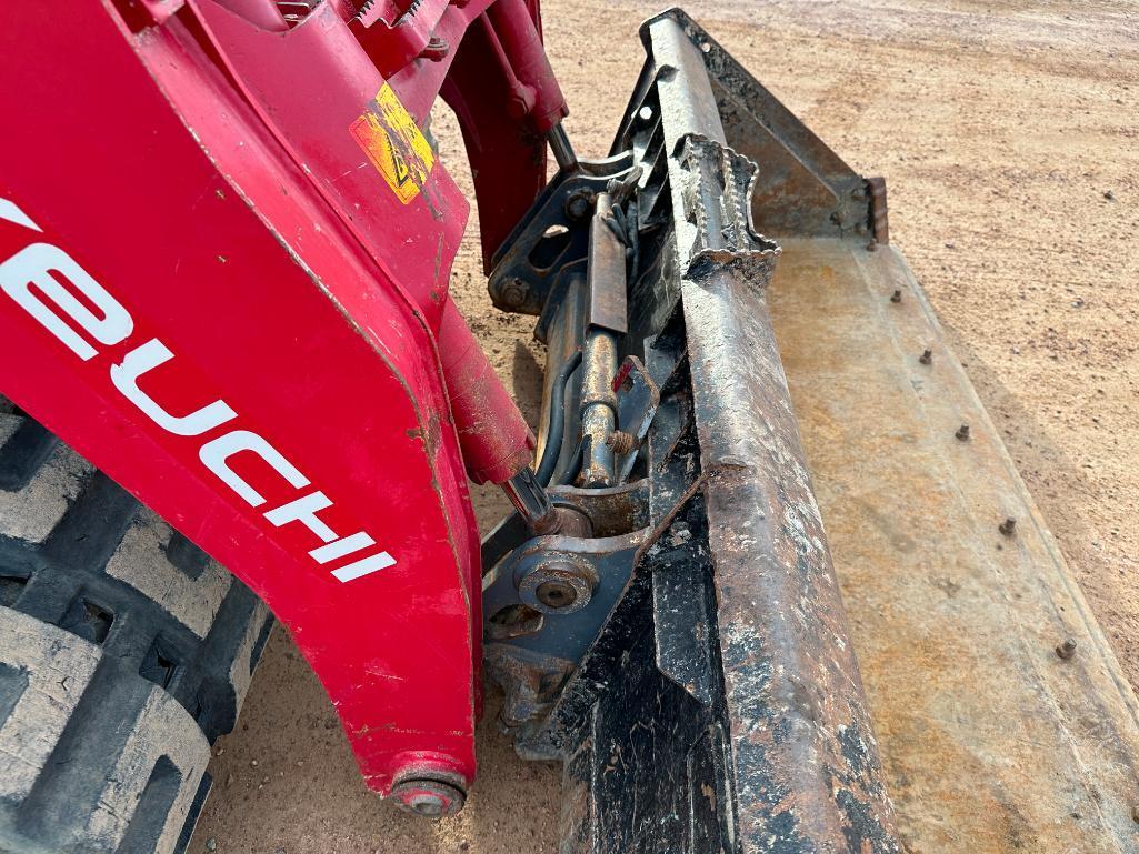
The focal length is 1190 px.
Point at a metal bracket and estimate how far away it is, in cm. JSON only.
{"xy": [550, 235], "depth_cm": 213.7}
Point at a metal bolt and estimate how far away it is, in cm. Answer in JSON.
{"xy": [428, 797], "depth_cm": 143.7}
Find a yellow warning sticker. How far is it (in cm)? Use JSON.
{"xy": [395, 144], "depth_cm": 115.5}
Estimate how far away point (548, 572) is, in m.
1.399
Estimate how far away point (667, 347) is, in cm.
166.1
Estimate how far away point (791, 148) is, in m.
2.300
